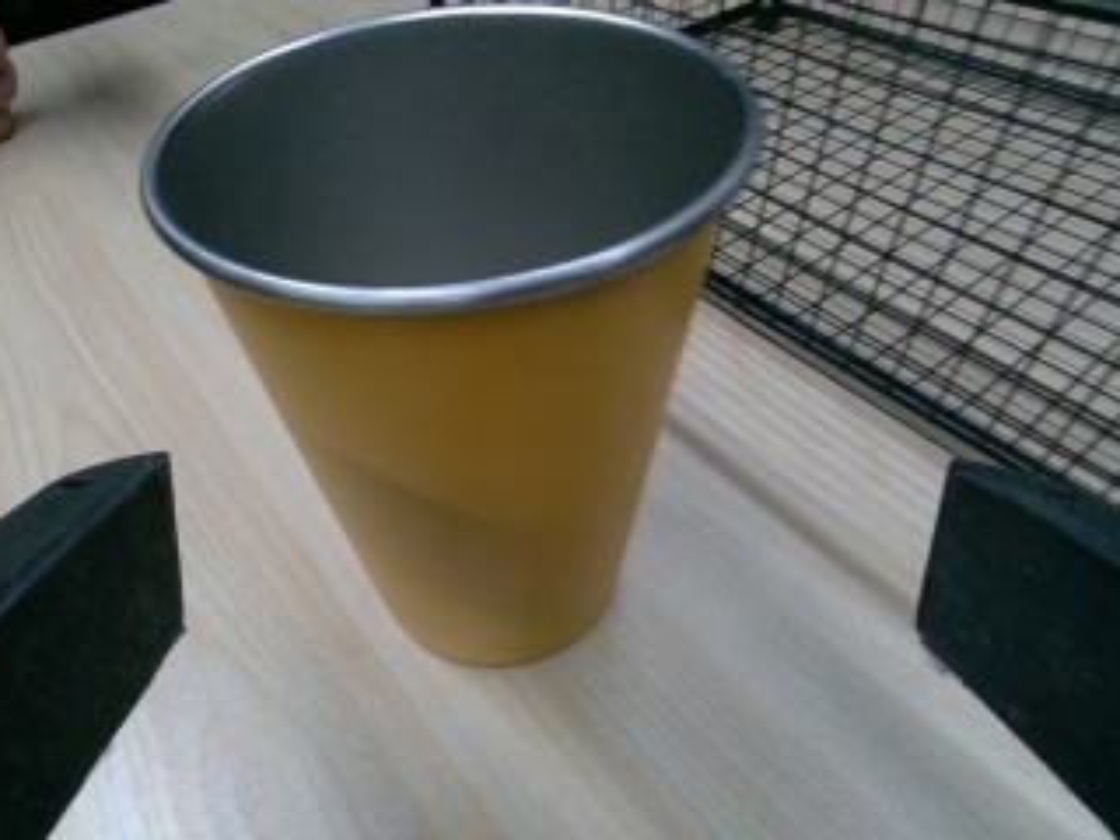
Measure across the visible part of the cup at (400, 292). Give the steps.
Physical size: about 7.4 cm
Edge pixels: (150, 212), (669, 380)
Size in the image = sqrt((669 - 150)^2 + (380 - 212)^2) = 546 px
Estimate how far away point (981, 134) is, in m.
0.308
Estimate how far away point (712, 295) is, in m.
0.246
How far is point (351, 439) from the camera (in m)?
0.106
